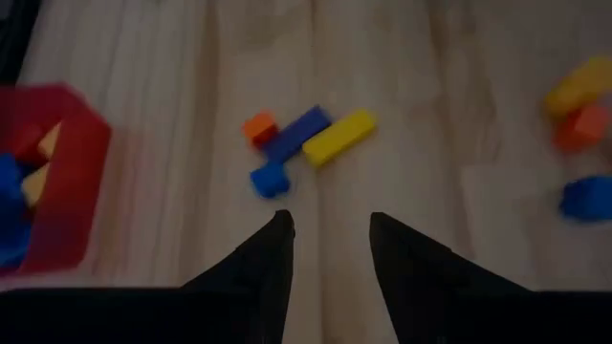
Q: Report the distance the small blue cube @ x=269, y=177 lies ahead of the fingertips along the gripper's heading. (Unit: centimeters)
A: 17.0 centimeters
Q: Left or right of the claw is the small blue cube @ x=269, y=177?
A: Left
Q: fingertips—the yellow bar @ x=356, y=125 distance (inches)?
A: 8.4 inches
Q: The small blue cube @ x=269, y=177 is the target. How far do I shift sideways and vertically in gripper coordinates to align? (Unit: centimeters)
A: Left by 4.6 centimeters, down by 4.4 centimeters
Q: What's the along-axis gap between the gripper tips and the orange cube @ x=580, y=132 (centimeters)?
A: 16.7 centimeters
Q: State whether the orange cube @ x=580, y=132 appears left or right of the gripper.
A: Right
